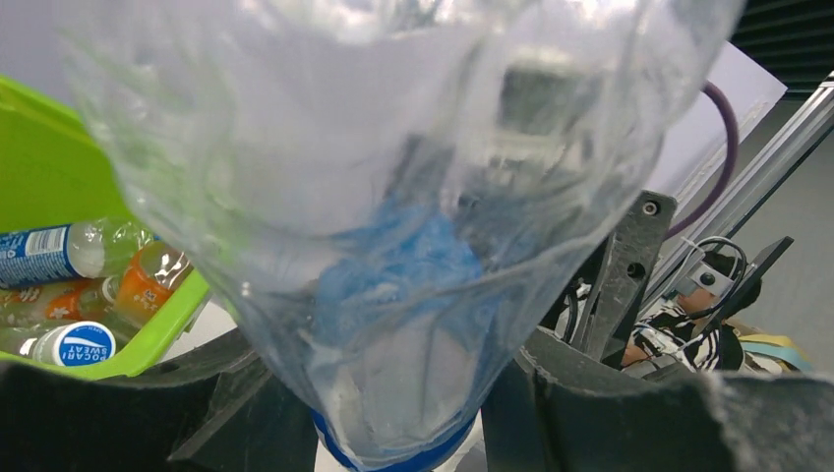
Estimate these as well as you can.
the cap at (79, 344) physical width (centimeters)	2.3
estimated depth of the cap at (79, 344) (centimeters)	22.3
the plastic bottle at (88, 250) z distance from camera (centimeters)	41.6
depth of the tall lime-green plastic bin at (59, 191) (centimeters)	43.0
